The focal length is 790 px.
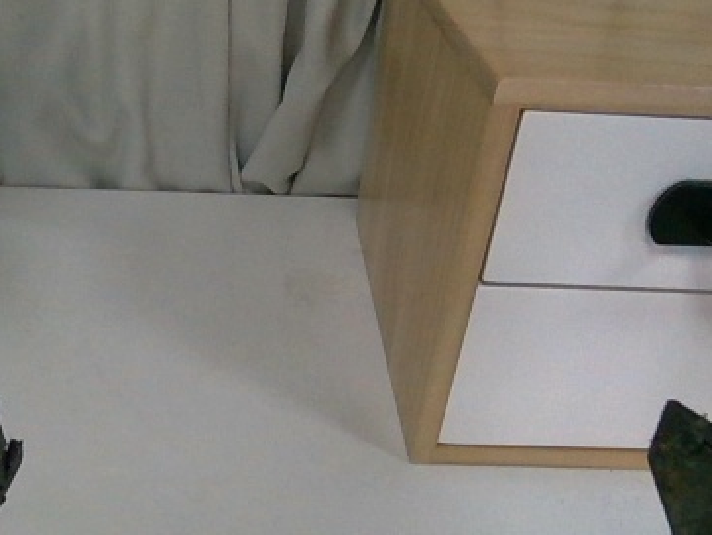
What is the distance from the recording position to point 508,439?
40.6 cm

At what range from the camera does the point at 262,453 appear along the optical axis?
0.404 metres

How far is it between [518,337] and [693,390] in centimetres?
9.7

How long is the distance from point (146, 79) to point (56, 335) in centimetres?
21.3

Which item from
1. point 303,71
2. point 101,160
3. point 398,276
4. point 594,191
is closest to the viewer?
point 594,191

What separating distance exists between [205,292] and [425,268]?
0.184m

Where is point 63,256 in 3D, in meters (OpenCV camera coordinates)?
(-0.205, -0.008, 0.531)

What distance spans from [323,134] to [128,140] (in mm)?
151

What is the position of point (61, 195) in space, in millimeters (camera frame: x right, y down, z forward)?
(-234, -58, 602)

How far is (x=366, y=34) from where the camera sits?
1.824 ft

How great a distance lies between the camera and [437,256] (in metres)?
0.372

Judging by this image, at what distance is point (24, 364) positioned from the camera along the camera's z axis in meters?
0.434

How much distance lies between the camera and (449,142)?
357 mm

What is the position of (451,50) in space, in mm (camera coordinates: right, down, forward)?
(42, -97, 360)

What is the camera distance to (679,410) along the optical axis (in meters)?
0.102

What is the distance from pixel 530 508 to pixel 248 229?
296 mm

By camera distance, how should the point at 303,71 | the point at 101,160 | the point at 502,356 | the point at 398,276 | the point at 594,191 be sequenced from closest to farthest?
the point at 594,191
the point at 502,356
the point at 398,276
the point at 303,71
the point at 101,160

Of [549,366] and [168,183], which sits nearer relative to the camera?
[549,366]

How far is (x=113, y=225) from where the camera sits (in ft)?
1.886

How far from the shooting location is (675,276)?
0.356 m

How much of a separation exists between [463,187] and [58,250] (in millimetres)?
327

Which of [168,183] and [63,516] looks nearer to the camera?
[63,516]

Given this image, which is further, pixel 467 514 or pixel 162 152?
pixel 162 152
